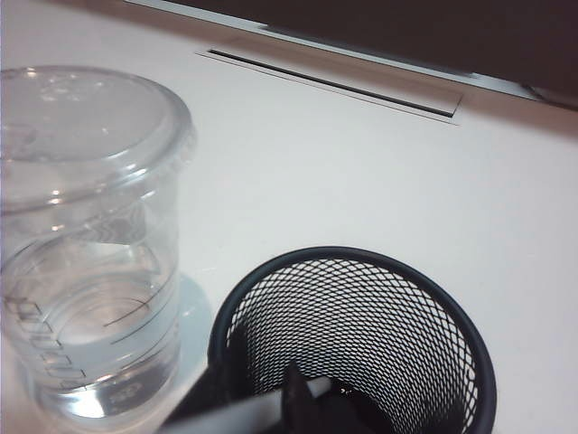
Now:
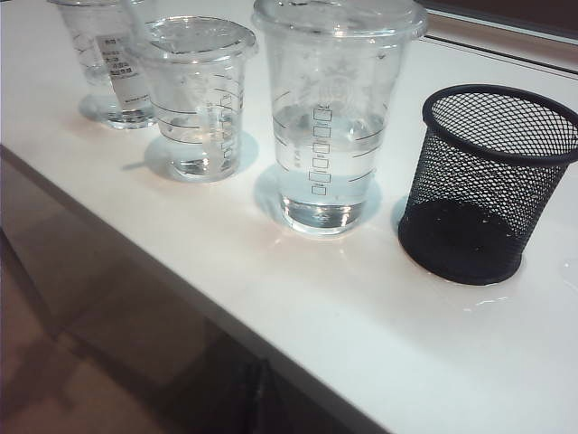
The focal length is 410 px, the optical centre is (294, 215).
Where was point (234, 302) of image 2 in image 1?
out of view
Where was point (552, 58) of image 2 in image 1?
[420, 95]
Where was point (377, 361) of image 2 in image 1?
out of view
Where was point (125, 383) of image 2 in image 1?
out of view
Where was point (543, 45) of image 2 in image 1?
[411, 80]
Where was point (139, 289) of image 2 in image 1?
hidden
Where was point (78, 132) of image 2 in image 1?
out of view
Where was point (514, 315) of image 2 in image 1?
out of view
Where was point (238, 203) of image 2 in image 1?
out of view
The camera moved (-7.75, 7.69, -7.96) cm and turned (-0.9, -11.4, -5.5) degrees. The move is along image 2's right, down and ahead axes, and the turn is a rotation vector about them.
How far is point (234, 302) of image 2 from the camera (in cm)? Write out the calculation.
Match in image 1: out of view, so can't triangulate
Depth ≈ 24.9 cm
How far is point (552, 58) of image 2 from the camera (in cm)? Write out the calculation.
Match in image 1: (420, 95)
Lens distortion: small
Corrected for the turn = (420, 95) rotated by (0.9, 11.4, 5.5) degrees = (530, 95)
Shift in y = 95 − 58 = 37 px
Pixels from centre = 95 − 215 = -120 px
Depth = (focal length × move down − pixels from centre × move ahead) / shift = (410 × 7.69 − (-120) × (-7.96)) / 37 = (3152.9 − 955.2) / 37 = 2197.7 / 37 = 59.4 cm
